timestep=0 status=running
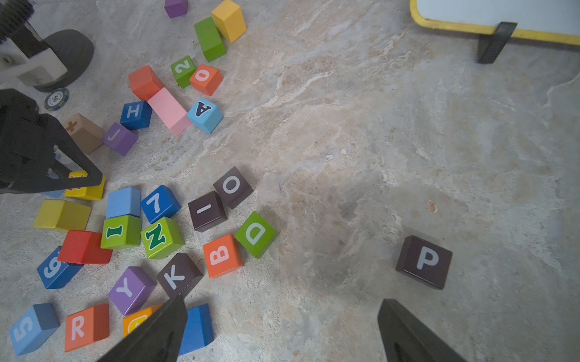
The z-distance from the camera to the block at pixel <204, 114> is 24.2 cm.
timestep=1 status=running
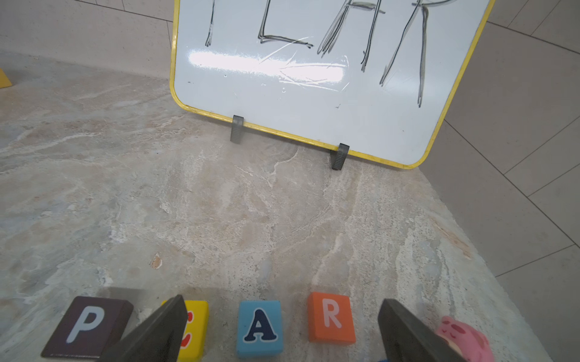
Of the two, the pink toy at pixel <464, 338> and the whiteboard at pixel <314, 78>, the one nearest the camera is the pink toy.
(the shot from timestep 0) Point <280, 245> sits 20.0 cm from the camera.
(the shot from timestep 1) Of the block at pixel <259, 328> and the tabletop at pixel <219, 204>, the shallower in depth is the block.
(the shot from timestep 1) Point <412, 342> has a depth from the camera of 7.3 cm.
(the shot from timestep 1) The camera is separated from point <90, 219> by 17.8 cm.
